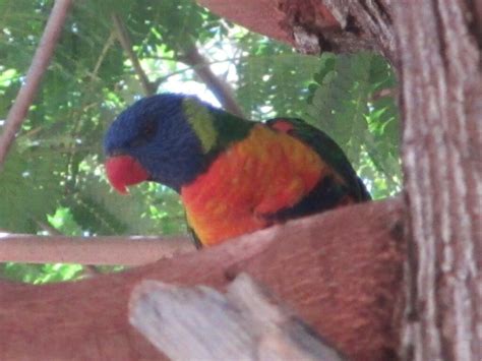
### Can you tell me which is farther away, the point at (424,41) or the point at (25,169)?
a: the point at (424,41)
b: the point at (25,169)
b

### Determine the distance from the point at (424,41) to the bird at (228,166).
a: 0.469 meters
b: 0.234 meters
b

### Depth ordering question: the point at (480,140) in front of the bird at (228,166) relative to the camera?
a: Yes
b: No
a

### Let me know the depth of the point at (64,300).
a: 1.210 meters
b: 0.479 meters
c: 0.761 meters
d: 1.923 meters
b

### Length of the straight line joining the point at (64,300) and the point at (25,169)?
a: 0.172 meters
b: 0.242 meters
b

